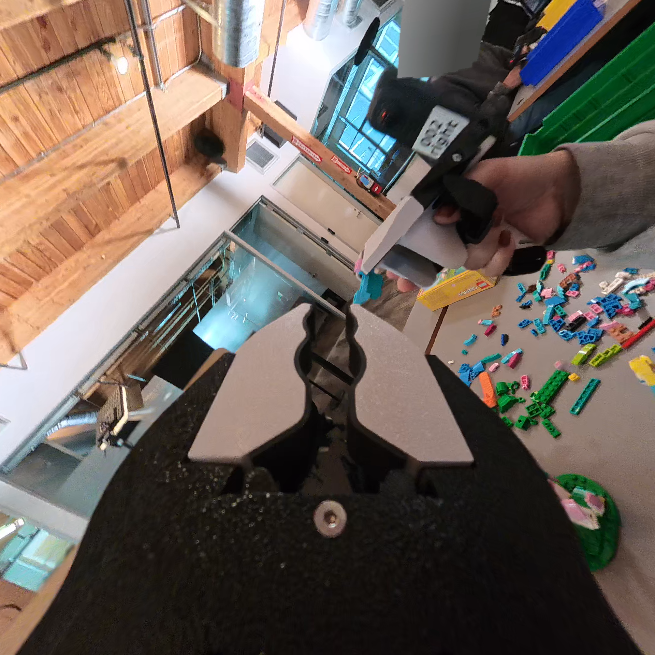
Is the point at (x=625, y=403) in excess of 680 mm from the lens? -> No
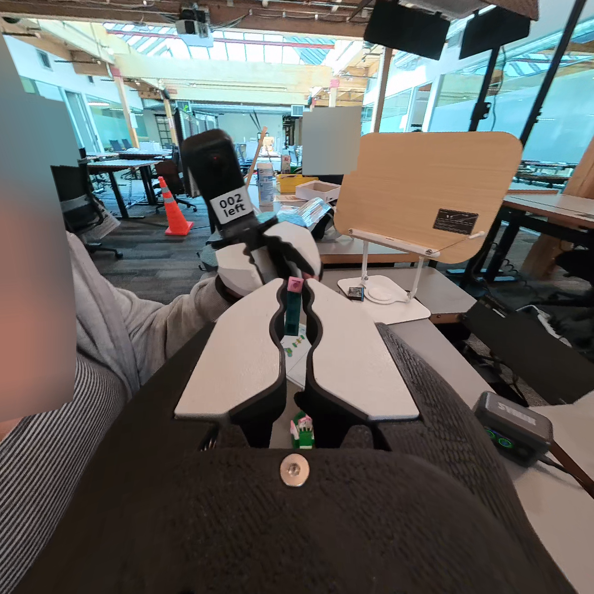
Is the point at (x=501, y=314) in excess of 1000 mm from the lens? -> No
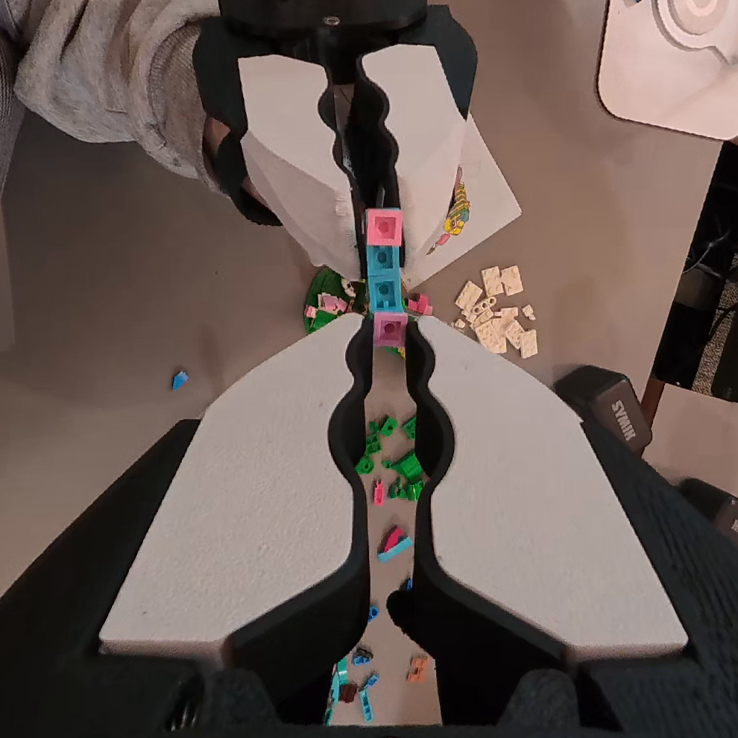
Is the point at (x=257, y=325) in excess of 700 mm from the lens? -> No
